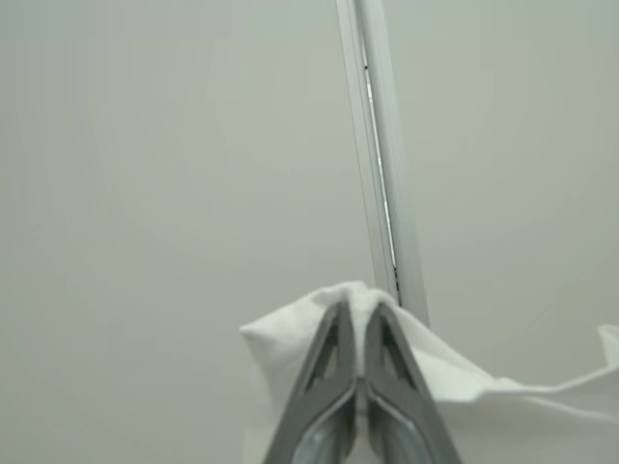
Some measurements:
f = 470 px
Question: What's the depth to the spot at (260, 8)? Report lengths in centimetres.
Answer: about 77.0 centimeters

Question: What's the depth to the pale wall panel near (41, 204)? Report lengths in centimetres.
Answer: about 69.2 centimeters

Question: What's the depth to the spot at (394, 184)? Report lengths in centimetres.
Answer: about 72.4 centimeters

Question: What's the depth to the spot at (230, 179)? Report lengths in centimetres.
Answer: about 71.5 centimeters

